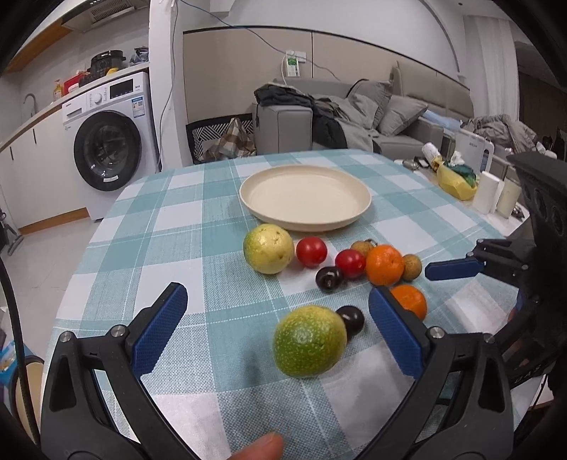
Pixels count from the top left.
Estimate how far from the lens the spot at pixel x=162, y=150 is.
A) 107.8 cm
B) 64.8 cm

A) 107.8 cm

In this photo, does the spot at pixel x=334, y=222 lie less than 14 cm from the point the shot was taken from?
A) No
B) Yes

A) No

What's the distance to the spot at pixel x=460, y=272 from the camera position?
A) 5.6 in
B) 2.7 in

A) 5.6 in

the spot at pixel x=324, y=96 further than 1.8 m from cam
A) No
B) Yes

A) No

